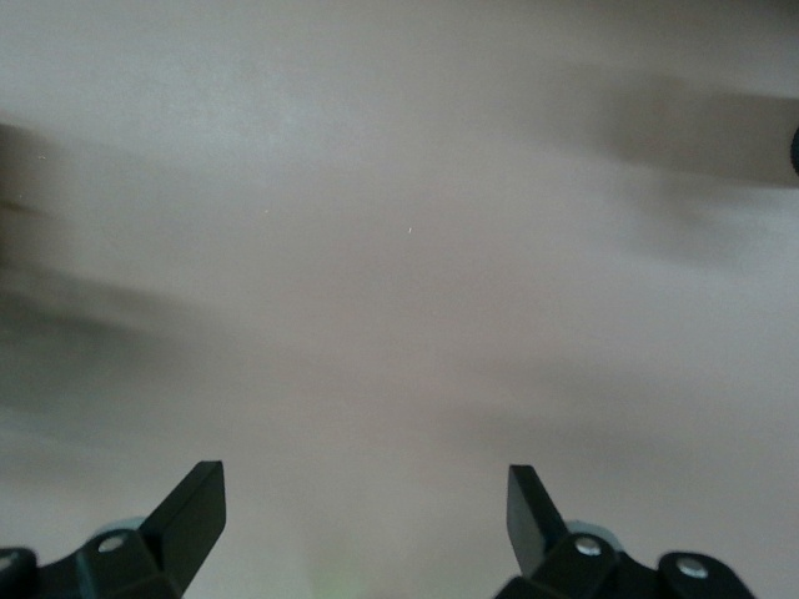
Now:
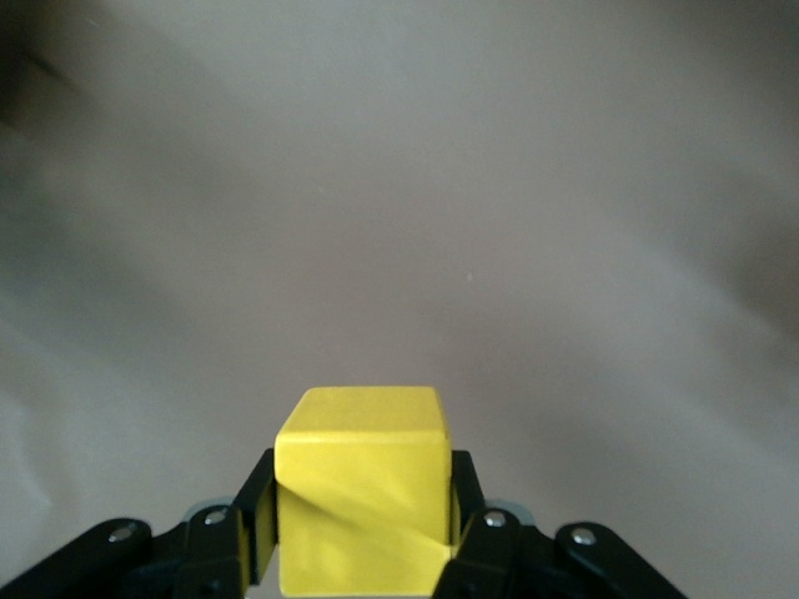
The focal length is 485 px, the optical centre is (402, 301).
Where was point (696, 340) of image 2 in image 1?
[603, 202]
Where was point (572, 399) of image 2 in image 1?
[534, 293]
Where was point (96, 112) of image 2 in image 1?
[67, 226]
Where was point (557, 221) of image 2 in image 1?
[455, 157]
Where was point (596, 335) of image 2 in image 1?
[526, 232]
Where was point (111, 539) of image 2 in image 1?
on the gripper
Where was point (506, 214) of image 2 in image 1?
[414, 168]
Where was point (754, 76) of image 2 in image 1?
out of view
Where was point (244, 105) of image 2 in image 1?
[181, 171]
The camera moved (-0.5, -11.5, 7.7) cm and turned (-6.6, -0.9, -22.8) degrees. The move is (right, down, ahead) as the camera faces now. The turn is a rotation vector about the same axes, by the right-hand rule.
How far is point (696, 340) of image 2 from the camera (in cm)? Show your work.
In image 1: (603, 202)
Lens distortion: small
Without the rotation = (603, 202) rotated by (6.6, 0.9, 22.8) degrees = (651, 234)
Disparity in y = 234 - 340 = -106 px
Pixels from centre = 234 - 301 = -67 px
Depth = (focal length · move down - pixels from centre · move ahead) / disparity = (485 · (-11.5) - (-67) · 7.7) / (-106) = (-5577.5 - (-515.9)) / (-106) = -5061.6 / (-106) = 47.8 cm
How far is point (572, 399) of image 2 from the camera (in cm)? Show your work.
In image 1: (534, 293)
Lens distortion: small
Without the rotation = (534, 293) rotated by (6.6, 0.9, 22.8) degrees = (546, 292)
Disparity in y = 292 - 399 = -107 px
Pixels from centre = 292 - 301 = -9 px
Depth = (focal length · move down - pixels from centre · move ahead) / disparity = (485 · (-11.5) - (-9) · 7.7) / (-107) = (-5577.5 - (-69.3)) / (-107) = -5508.2 / (-107) = 51.5 cm
